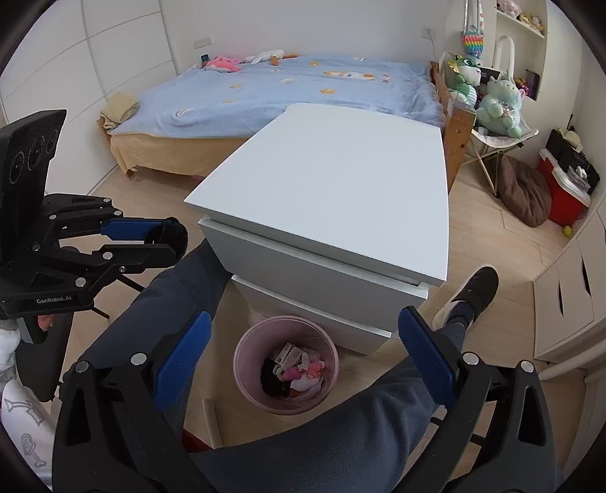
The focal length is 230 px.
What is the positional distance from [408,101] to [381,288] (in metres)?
0.759

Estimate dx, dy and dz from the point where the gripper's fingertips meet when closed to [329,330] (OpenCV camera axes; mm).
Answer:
(56, 145, 348)

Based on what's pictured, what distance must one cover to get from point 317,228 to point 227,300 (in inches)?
23.02

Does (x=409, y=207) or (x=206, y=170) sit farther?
(x=206, y=170)

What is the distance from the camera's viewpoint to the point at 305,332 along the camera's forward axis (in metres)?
0.509

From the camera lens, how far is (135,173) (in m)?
1.367

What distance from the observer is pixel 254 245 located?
0.312m

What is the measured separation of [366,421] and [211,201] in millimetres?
349

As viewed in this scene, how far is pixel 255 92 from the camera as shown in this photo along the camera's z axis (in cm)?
84.2

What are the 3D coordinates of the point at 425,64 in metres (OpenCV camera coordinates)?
(0.737, -1.092, 0.941)

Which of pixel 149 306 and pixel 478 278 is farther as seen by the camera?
pixel 478 278

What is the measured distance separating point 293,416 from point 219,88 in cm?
148.5

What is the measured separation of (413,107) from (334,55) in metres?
1.057

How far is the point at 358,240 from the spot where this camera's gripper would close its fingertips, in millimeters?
129

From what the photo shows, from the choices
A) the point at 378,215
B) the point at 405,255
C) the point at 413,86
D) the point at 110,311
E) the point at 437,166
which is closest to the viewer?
the point at 405,255

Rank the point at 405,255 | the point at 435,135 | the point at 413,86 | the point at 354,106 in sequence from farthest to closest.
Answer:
the point at 413,86, the point at 354,106, the point at 435,135, the point at 405,255

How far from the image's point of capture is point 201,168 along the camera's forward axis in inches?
35.28

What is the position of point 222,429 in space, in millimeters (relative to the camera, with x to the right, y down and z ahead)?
(-227, 522, 479)

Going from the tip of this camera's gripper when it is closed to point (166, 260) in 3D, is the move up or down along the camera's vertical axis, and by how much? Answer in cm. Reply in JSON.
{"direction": "up", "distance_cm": 2.6}

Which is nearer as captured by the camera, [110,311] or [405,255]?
[405,255]

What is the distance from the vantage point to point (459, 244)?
0.786m

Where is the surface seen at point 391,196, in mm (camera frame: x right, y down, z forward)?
(111, -61, 274)

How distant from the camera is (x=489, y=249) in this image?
29.66 inches

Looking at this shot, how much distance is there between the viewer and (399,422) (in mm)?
209

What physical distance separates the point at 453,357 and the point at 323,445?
0.222 metres

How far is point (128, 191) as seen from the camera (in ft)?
4.045

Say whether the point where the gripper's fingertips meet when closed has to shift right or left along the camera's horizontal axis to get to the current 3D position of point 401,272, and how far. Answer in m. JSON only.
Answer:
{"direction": "right", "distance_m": 0.098}
